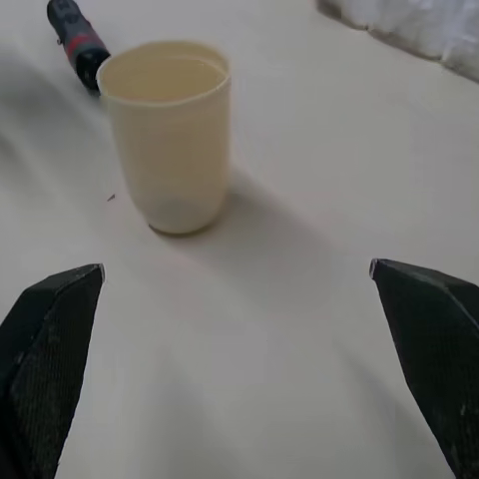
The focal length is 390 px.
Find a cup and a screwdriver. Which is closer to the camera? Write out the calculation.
Cup: pixel (167, 129), depth ≈ 17.1 cm
Screwdriver: pixel (77, 41), depth ≈ 32.3 cm
Compare the depths: 17.1 < 32.3
Closer: cup
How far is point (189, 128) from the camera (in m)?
0.174
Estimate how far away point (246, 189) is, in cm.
24.5
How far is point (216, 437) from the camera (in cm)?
14.8
